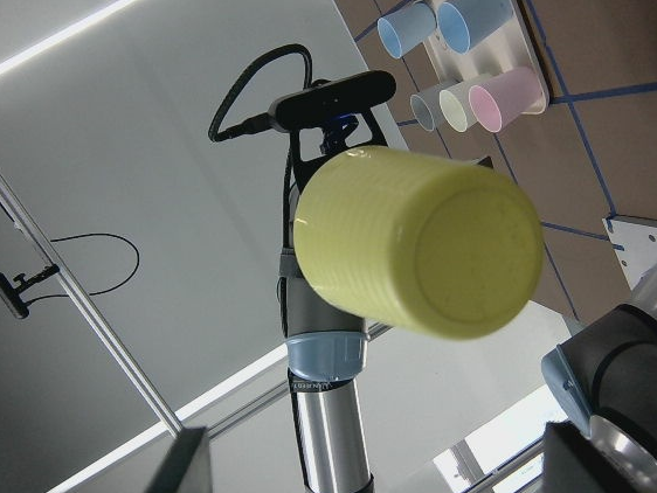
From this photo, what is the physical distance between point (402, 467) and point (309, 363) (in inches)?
75.86

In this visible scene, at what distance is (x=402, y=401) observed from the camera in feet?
6.877

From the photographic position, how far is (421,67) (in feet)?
3.678

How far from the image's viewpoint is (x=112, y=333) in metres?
1.459

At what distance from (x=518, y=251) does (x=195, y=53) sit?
148.8 centimetres

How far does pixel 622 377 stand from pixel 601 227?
0.332 meters

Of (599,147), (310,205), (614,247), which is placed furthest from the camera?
(614,247)

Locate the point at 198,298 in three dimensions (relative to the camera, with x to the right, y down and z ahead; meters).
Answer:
(-0.413, 0.165, 1.731)

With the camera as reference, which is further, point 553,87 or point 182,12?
point 182,12

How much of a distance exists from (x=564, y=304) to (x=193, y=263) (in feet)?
3.524

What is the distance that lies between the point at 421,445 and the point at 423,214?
2.142 metres

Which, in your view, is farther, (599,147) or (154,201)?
(154,201)

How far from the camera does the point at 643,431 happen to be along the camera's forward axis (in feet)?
1.777

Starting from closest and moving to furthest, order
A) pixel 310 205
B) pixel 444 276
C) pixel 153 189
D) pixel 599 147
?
pixel 444 276 → pixel 310 205 → pixel 599 147 → pixel 153 189

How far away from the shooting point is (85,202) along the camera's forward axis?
1568 millimetres

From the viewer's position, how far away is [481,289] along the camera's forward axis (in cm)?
23.2

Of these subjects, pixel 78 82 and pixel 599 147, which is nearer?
pixel 599 147

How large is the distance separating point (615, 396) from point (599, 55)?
404mm

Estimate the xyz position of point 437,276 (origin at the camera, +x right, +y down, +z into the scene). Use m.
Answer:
(0.045, 0.012, 0.226)

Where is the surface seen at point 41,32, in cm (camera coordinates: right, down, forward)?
(-75.2, -56.3, 142.2)

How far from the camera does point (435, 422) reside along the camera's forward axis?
2.166 meters

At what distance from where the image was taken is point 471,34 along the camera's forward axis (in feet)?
2.398

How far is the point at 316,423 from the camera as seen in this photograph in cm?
45.6
